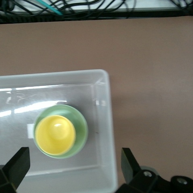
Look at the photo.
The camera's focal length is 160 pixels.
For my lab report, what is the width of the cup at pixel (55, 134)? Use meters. ~0.080 m.
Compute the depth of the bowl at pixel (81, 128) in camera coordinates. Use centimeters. ~34.8 cm.
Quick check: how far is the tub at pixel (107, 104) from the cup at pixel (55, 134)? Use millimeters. ~134 mm.
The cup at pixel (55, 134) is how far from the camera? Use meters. ~0.343 m.
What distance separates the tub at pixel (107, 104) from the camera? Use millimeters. ~306 mm.
